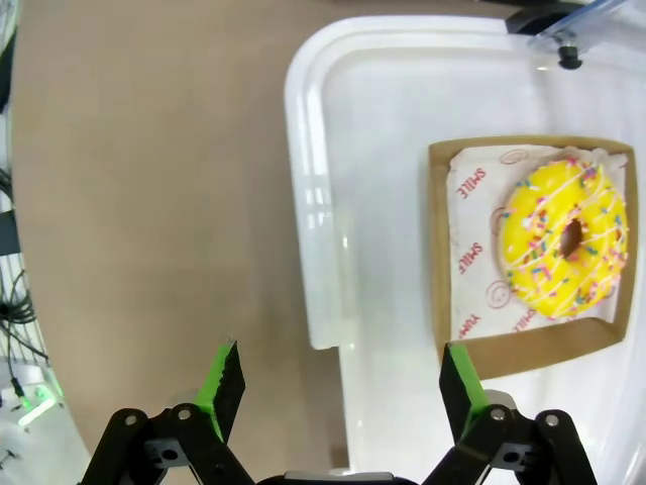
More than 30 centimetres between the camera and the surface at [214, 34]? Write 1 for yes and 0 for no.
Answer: 0
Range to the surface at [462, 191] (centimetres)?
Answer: About 19.9 centimetres
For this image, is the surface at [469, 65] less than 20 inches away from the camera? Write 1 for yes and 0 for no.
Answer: 1
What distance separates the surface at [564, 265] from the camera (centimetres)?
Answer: About 17.7 centimetres
